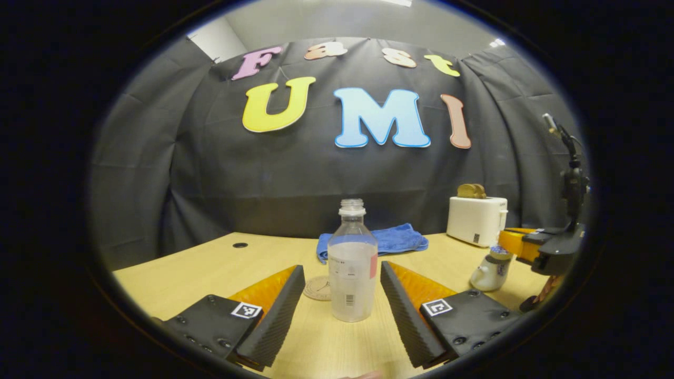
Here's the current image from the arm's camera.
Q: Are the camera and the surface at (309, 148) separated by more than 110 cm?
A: Nope.
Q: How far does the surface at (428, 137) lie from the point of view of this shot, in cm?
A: 57.4
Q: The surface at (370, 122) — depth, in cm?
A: 57.8
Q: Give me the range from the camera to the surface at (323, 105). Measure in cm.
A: 59.6
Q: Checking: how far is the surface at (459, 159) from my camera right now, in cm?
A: 57.5
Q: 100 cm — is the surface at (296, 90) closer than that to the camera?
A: Yep.
